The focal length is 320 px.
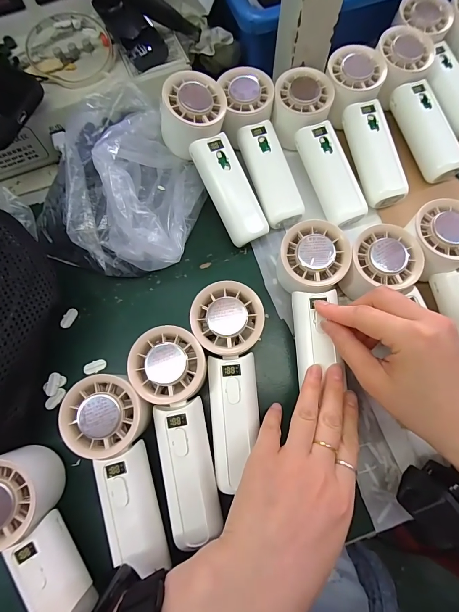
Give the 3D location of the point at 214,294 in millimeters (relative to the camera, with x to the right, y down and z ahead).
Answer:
(-12, -9, 260)

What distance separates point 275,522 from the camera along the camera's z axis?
0.178 m

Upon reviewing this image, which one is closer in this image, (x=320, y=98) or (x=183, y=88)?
(x=183, y=88)

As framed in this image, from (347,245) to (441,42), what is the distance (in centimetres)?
27.6

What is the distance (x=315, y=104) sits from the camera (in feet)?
1.038

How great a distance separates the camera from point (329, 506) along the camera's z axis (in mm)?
192

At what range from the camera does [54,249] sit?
315 mm

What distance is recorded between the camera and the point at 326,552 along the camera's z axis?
0.181 m

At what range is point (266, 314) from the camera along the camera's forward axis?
306 mm

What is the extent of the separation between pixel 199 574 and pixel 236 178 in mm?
290

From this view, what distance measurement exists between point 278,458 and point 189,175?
0.258 meters

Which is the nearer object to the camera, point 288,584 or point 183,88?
point 288,584

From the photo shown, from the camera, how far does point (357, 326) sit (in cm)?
22.9

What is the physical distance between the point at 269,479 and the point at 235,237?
20.4 cm

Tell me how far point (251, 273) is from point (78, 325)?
0.566 feet

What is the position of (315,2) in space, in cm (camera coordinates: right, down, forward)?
(7.2, -25.6, 27.2)

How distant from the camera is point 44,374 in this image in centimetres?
27.8

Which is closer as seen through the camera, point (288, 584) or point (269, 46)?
point (288, 584)

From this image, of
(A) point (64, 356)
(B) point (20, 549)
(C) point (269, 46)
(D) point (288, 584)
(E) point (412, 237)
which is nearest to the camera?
(D) point (288, 584)

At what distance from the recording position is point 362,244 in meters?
0.272

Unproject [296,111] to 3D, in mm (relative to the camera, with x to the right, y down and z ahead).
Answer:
(65, -188, 311)

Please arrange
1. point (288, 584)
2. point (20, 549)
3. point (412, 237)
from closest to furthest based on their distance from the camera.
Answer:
point (288, 584) → point (20, 549) → point (412, 237)

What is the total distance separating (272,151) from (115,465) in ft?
0.998
